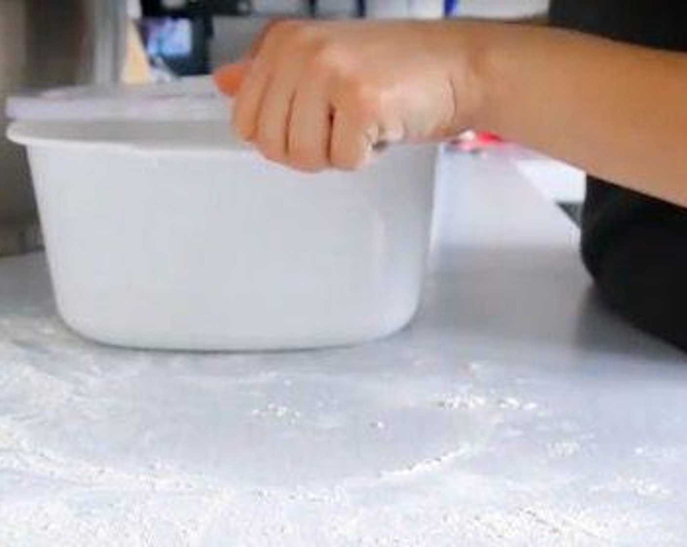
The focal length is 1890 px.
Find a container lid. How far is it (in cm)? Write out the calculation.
Pixel: (124, 103)
Edge pixels: (6, 107), (227, 99)
Size in the image = √((227 - 6)² + (107 - 99)²) = 221 px
Physical size ≈ 14.5 cm
Distance = focal length · physical size / size in the image = 1890 · 14.5 / 221 = 124.0 cm
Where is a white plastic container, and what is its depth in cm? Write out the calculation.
Pixel: (218, 228)
Edge pixels: (35, 180), (420, 280)
Size in the image = √((420 - 35)² + (280 - 180)²) = 398 px
Physical size ≈ 25.0 cm
Distance = focal length · physical size / size in the image = 1890 · 25.0 / 398 = 118.7 cm
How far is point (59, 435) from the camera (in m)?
1.055
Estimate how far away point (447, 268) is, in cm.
145.1
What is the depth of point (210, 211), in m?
1.161
